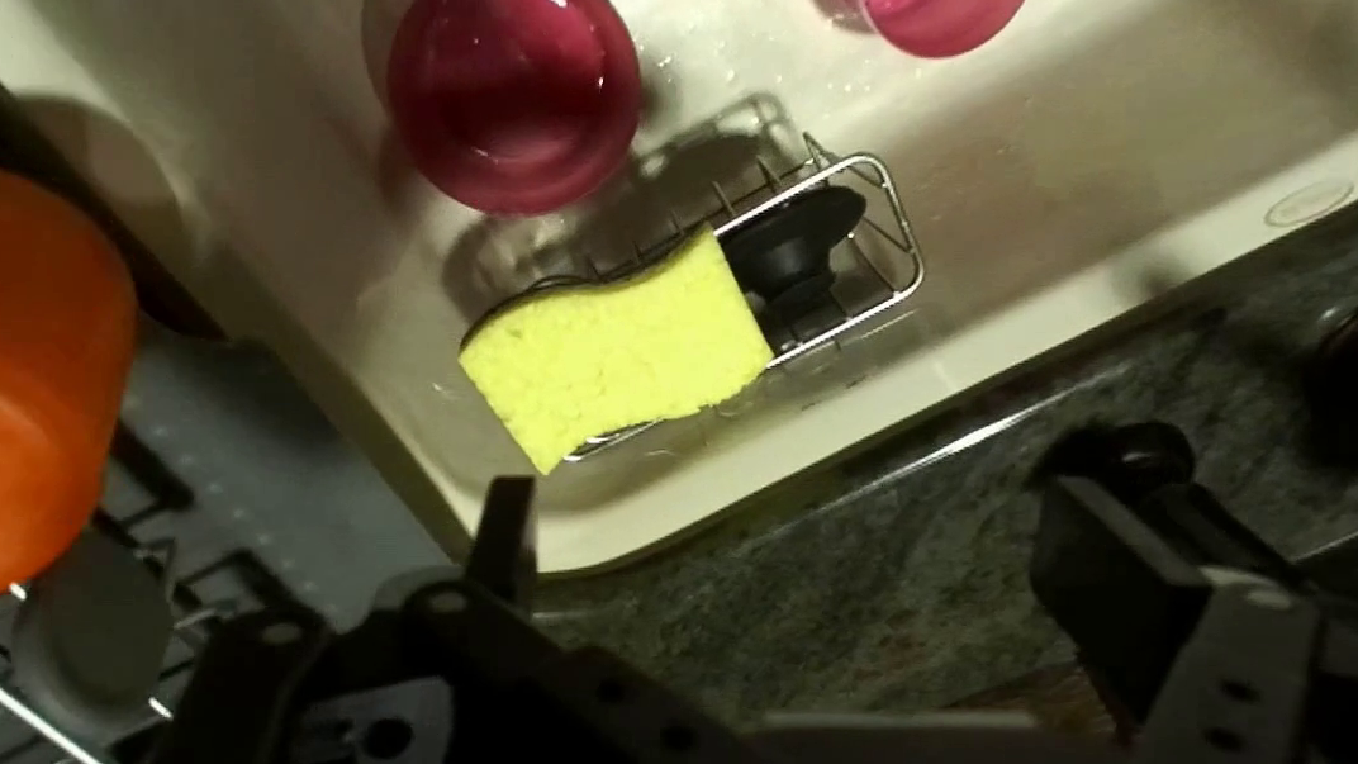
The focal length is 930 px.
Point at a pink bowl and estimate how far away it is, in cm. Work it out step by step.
Location: (517, 94)
Opposite edges: (388, 86), (640, 86)
Span in the image = 640 - 388 = 252 px
Physical span ≈ 12.4 cm
Distance from the camera = focal length × physical span / span in the image = 930 × 12.4 / 252 = 45.8 cm
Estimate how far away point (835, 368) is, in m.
0.398
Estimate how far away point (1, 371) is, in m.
0.174
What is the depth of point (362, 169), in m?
0.462
